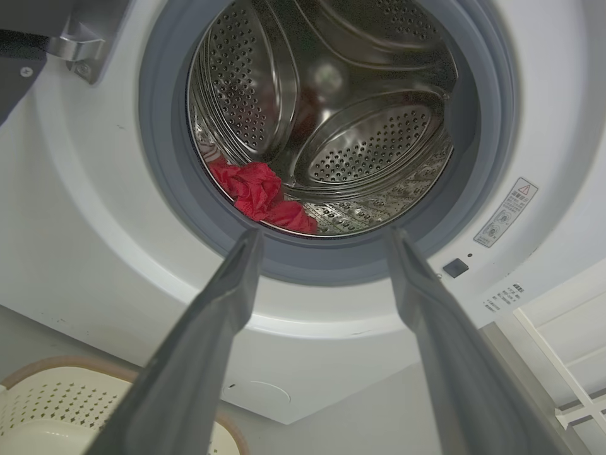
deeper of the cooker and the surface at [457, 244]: not found
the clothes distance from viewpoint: 16.9 inches
